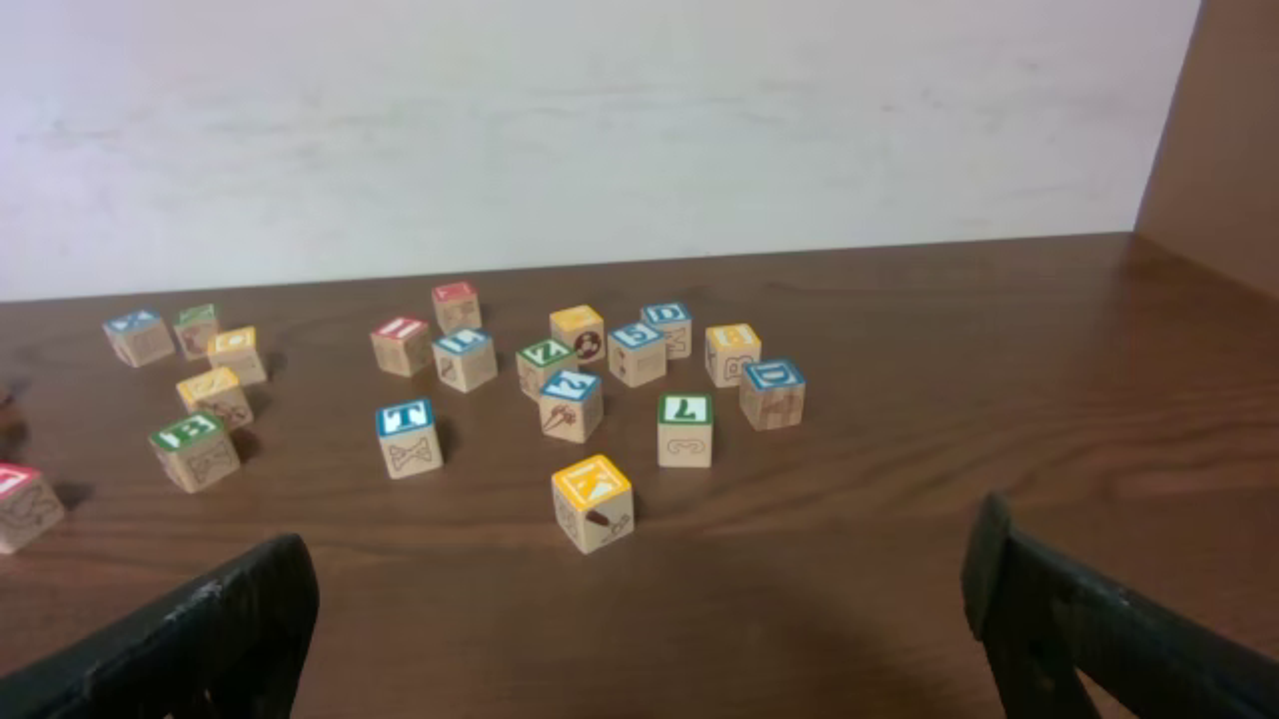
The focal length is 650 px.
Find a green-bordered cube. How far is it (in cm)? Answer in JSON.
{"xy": [544, 358], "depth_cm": 41.5}
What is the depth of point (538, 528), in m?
0.33
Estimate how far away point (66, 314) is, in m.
0.57
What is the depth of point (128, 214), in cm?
56.0
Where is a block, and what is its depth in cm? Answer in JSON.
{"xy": [592, 496], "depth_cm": 30.5}
